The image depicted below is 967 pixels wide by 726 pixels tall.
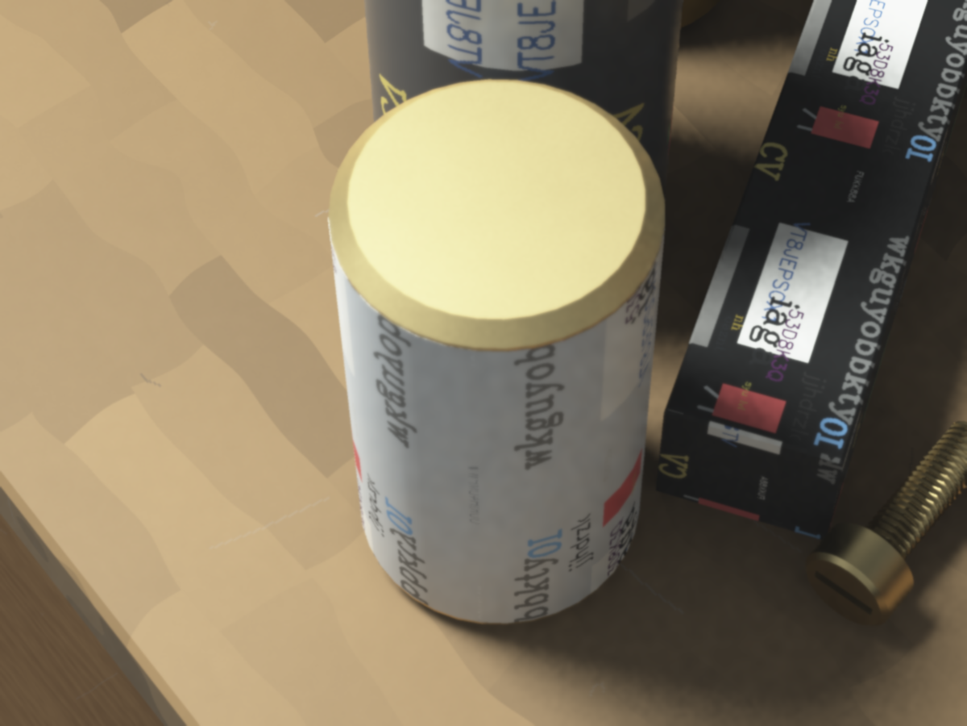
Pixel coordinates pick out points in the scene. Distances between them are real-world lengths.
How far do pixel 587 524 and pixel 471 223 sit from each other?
0.290ft

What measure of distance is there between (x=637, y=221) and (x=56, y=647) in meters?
1.133

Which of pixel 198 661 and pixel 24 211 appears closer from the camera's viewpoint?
pixel 198 661

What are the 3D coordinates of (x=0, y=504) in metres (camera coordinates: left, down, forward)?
(0.120, 0.035, 0.576)

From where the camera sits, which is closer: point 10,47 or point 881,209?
point 881,209

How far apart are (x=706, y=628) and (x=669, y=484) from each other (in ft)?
0.120

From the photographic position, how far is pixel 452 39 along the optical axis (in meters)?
0.496

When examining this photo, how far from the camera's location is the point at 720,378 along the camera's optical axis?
1.732ft

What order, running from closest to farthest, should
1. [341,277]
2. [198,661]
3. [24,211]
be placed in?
[341,277] → [198,661] → [24,211]

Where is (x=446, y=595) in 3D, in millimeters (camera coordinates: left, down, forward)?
(8, 53, 523)

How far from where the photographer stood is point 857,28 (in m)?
0.585

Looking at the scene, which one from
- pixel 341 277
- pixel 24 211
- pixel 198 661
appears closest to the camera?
pixel 341 277

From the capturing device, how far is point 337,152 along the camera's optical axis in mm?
612

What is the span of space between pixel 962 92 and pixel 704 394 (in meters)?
0.135

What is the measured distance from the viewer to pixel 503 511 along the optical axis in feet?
1.597

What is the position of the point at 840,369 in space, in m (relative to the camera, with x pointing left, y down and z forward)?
(-0.082, 0.002, 0.529)

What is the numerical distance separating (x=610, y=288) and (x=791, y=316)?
109 mm

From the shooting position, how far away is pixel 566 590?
0.524 m

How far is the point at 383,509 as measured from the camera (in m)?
0.511

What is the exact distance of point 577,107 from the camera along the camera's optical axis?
462mm

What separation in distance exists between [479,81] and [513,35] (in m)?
0.026

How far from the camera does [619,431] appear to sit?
482mm
